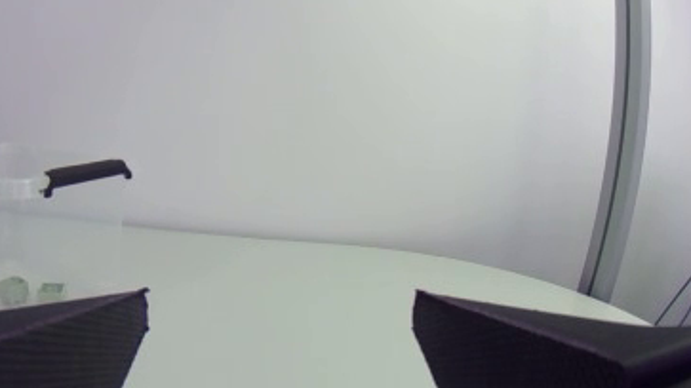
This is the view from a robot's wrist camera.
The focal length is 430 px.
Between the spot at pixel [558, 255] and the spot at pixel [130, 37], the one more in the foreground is the spot at pixel [130, 37].
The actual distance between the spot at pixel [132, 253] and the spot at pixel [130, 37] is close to 382 mm.
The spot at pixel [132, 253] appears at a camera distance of 618 mm.
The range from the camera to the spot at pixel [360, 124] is 753 mm.
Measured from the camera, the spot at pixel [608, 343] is 52 mm away.
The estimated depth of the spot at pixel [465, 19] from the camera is 726 mm.
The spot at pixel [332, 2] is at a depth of 692 mm.
